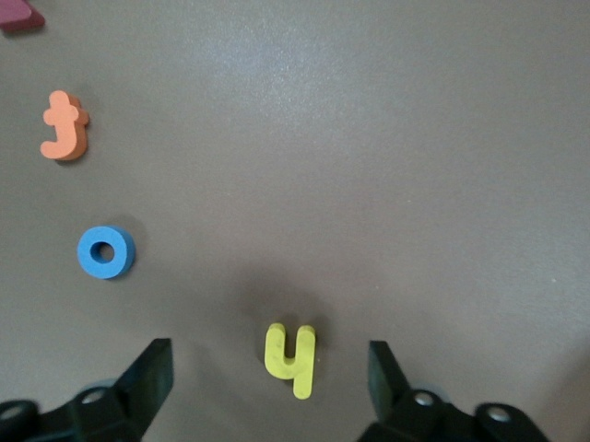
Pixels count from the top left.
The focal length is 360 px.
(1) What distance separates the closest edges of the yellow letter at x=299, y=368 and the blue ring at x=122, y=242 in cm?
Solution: 7.2 centimeters
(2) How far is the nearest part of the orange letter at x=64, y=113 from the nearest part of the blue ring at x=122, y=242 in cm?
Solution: 3.3 centimeters
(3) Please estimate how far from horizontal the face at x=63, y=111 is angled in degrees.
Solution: 2°
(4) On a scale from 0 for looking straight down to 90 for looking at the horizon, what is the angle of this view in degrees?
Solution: 4°
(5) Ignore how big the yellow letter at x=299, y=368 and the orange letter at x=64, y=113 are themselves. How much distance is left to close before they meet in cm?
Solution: 12.1 centimeters
